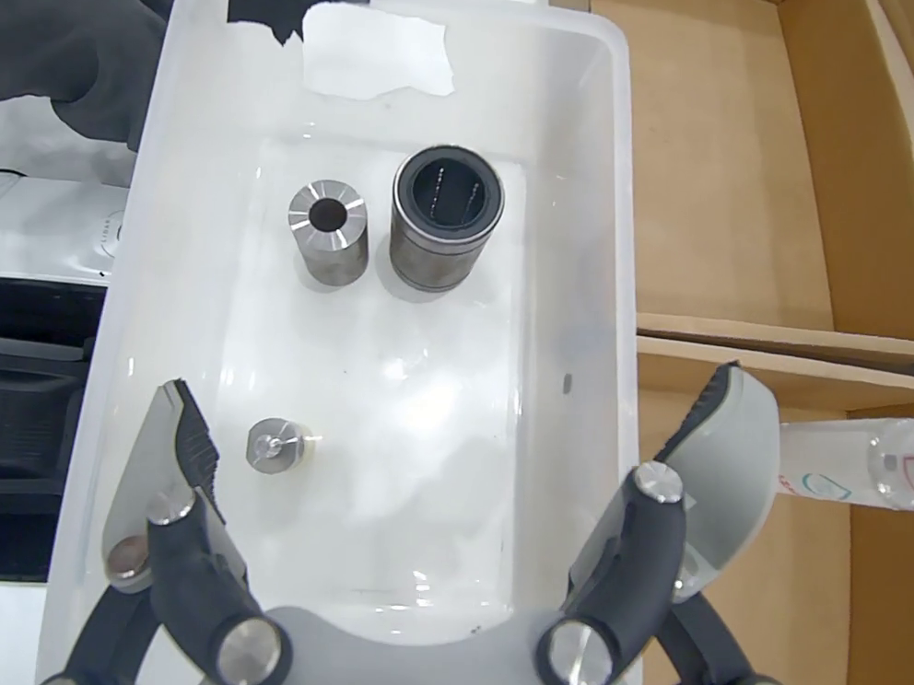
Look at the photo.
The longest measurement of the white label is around 7 centimeters.
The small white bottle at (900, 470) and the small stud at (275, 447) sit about 26 centimeters from each other.
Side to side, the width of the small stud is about 3 centimeters.
